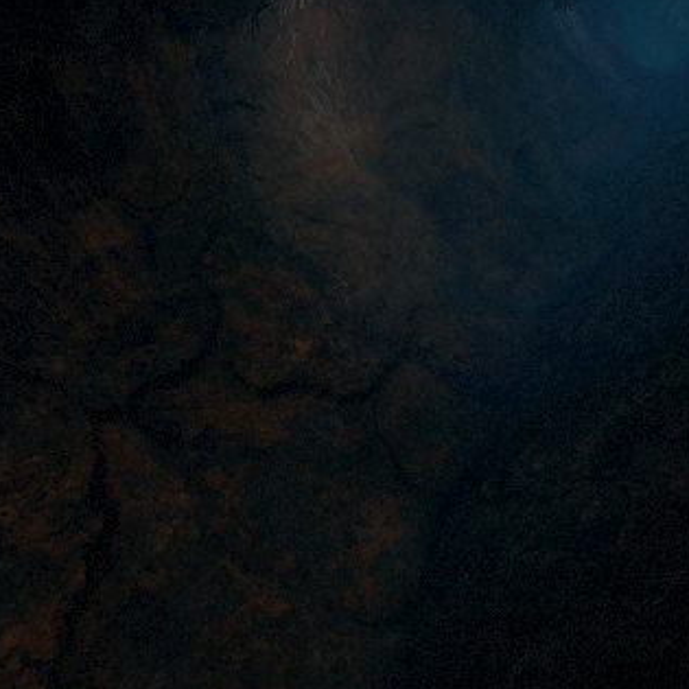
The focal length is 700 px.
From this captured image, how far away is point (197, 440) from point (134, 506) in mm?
880

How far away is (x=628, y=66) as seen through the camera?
801 inches

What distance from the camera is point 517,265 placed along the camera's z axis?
946 centimetres

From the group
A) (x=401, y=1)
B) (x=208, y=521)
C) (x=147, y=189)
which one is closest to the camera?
(x=208, y=521)

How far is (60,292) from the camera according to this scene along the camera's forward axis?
17.1ft

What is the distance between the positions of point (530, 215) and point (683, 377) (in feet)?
17.8

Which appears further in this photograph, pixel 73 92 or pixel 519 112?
pixel 519 112

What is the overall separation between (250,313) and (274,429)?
1.01 m

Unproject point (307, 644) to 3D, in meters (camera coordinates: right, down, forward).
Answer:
(-0.21, 1.83, 4.27)

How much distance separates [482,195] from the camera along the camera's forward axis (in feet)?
31.6

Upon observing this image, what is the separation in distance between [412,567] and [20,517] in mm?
2788

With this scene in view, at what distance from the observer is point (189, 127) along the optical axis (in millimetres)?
6354

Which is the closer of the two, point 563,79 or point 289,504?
point 289,504

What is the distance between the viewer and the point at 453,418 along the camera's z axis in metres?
6.35

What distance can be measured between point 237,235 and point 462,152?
4777 millimetres

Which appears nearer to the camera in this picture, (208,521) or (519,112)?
(208,521)

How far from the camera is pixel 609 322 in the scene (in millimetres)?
6696

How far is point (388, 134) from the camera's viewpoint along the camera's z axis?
30.8ft

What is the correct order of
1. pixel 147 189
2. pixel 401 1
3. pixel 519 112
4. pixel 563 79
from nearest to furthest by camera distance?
1. pixel 147 189
2. pixel 401 1
3. pixel 519 112
4. pixel 563 79

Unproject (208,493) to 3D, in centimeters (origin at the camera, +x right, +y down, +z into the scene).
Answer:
(-95, 107, 509)

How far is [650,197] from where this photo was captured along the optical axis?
1046cm

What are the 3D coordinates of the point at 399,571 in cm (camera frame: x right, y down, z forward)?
(44, 177, 537)

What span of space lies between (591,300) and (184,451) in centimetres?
454
